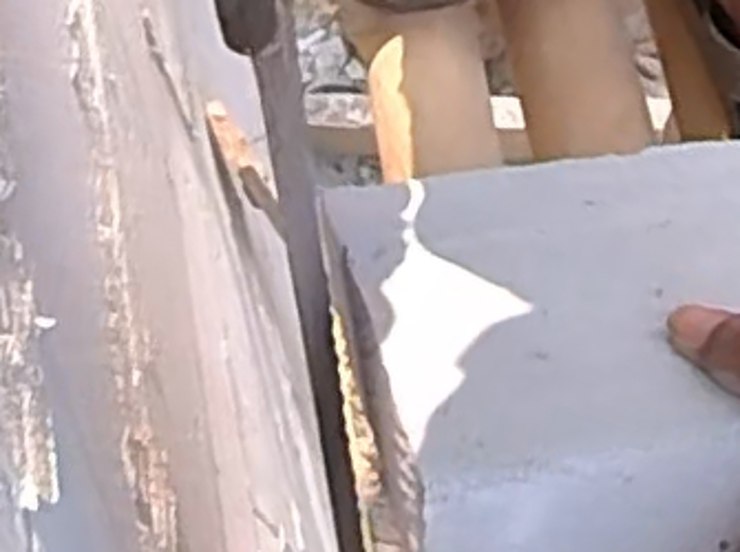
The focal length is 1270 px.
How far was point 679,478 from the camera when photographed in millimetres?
366

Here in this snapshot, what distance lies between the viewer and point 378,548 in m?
2.755

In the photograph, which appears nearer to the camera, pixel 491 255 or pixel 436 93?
pixel 491 255

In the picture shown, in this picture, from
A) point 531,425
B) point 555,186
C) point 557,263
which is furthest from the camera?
point 555,186

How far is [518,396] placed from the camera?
38.4cm

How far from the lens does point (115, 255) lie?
2.145 ft

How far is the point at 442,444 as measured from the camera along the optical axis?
0.368 meters

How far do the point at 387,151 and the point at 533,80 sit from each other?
0.080m

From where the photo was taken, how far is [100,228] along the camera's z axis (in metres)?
0.644

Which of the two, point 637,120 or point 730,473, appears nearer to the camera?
point 730,473

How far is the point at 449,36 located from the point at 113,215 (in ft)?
0.644

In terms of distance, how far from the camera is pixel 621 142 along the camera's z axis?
60.1cm

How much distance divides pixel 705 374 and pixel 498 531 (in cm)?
8.1

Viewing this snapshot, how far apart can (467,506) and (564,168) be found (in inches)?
7.98

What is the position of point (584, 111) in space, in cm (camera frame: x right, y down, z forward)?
(10.2, -7.8, 60.0)

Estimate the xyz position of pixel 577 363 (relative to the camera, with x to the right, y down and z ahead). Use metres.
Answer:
(0.066, 0.028, 0.398)

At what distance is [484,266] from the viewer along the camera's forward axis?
1.513ft

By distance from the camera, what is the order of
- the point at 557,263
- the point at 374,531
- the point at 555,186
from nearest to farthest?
1. the point at 557,263
2. the point at 555,186
3. the point at 374,531

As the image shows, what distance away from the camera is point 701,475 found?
36.7cm

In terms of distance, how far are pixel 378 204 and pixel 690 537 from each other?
0.615 ft

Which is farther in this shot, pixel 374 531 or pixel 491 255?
pixel 374 531

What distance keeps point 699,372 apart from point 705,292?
0.061 meters

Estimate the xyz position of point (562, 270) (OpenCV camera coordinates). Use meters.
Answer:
(0.070, -0.002, 0.457)
